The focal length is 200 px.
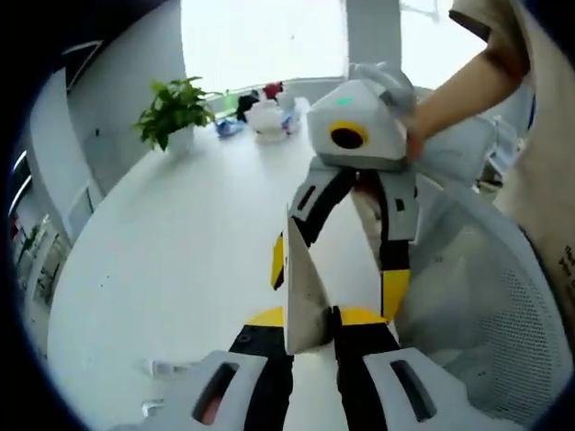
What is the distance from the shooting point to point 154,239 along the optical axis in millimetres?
377

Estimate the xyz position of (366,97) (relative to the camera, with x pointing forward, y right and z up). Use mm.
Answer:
(103, 49, 78)

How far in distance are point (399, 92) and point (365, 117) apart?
34 millimetres

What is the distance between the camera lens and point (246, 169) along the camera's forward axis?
1.746 feet

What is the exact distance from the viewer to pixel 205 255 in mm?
322

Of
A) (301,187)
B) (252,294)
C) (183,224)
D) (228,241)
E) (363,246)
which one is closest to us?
(301,187)

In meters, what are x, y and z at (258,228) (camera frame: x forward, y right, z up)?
(0.349, -0.052, -0.023)

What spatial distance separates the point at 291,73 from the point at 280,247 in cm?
210.1

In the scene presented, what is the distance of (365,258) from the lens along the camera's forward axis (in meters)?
0.27

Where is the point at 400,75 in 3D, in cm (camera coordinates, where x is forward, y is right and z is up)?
(9.5, 7.6, 10.2)

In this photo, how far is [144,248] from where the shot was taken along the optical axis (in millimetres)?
360

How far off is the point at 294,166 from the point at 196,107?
53.6 centimetres

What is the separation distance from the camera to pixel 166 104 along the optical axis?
59.2 cm

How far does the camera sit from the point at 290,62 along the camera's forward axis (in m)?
1.55

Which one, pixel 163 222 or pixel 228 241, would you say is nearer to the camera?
pixel 228 241

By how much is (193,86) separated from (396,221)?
0.88 m

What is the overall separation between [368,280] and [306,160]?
0.37 meters

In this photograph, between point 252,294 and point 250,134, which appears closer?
point 252,294

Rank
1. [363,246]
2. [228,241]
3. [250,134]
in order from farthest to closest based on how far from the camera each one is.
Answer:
[250,134] > [228,241] > [363,246]

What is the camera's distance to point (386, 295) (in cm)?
12.0

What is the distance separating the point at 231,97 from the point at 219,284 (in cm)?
144.6

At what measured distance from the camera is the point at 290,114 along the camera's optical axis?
692 millimetres

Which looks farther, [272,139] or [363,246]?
[272,139]
